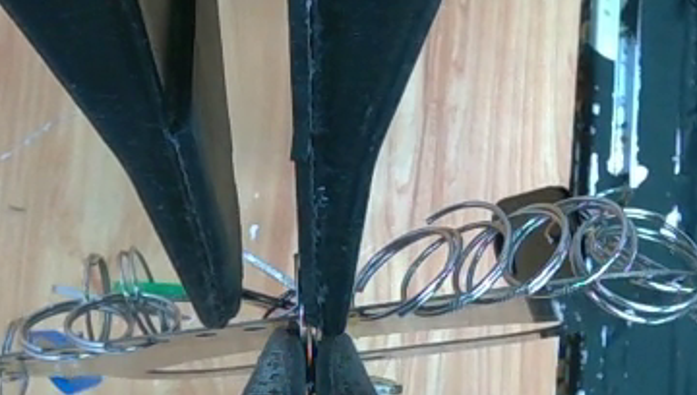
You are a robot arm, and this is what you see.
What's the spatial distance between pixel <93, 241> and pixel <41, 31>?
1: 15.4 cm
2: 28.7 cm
2
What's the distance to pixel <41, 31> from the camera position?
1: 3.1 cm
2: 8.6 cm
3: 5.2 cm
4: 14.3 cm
2
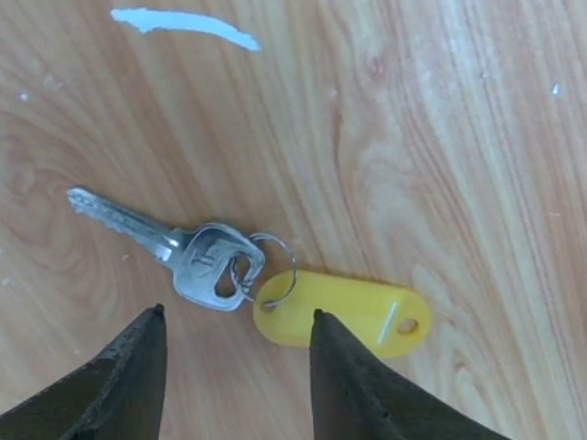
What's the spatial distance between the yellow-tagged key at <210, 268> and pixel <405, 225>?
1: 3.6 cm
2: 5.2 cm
2
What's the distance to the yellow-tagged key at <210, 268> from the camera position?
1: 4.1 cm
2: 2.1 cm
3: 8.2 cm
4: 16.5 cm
4
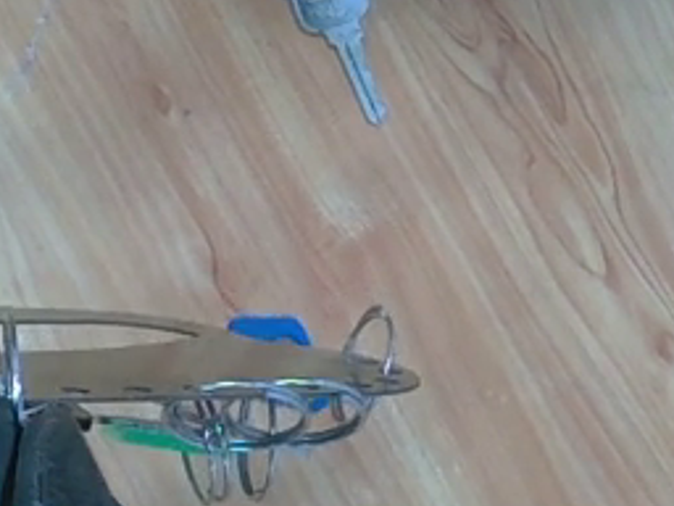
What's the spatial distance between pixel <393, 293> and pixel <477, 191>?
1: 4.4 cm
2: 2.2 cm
1
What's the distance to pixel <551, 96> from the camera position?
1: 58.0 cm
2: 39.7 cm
2
